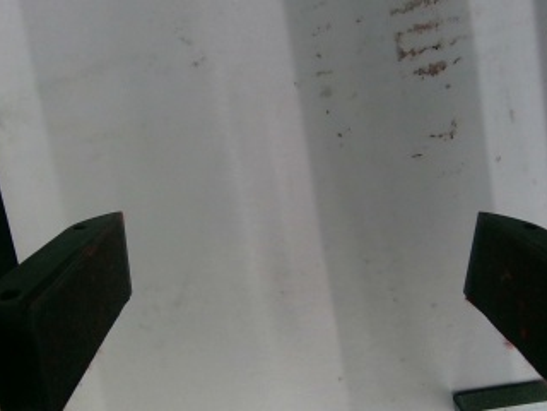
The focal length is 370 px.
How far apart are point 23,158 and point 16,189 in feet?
0.060

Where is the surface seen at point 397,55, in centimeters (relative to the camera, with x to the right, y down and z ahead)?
(6.7, -8.2, 20.4)

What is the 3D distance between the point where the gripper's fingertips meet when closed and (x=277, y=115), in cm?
10.9

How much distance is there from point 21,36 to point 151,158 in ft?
0.328

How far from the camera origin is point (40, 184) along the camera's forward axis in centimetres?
21.0

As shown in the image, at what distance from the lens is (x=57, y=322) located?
6.5 centimetres

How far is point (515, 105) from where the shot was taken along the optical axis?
8.10 inches

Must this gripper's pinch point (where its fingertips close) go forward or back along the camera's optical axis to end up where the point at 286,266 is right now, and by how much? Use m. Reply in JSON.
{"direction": "forward", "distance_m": 0.101}

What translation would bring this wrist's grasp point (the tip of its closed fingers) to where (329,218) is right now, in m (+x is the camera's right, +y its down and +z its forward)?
(0.026, 0.001, 0.098)

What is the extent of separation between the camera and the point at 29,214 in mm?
211

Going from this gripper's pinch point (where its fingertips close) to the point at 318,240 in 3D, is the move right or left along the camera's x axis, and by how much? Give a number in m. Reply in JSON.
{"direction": "right", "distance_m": 0.020}

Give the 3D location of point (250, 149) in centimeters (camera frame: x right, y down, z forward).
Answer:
(-1.3, -3.1, 20.8)

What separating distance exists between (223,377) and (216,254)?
74 millimetres

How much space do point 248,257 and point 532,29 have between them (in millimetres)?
198

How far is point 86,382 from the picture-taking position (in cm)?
21.9

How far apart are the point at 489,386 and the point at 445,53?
19.1cm

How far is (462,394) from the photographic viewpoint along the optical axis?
8.59 inches

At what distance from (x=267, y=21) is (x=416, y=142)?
0.346 ft

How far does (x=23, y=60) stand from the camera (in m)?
0.205

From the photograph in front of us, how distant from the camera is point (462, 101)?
206mm

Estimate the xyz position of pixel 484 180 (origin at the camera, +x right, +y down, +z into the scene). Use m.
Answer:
(0.117, -0.014, 0.209)

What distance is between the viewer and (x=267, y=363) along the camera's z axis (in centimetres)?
21.8
